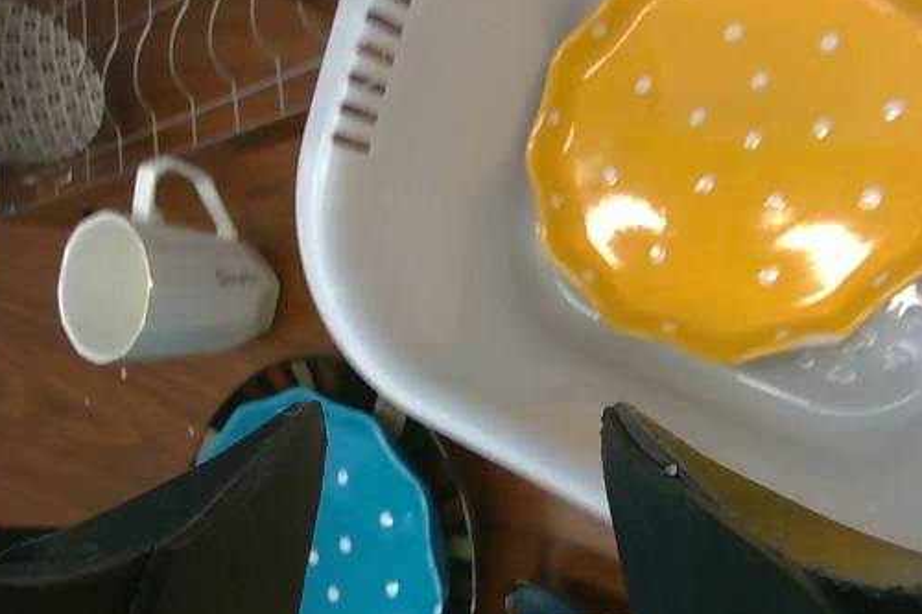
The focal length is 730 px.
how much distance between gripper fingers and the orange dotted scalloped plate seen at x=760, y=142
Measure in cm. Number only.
24.6
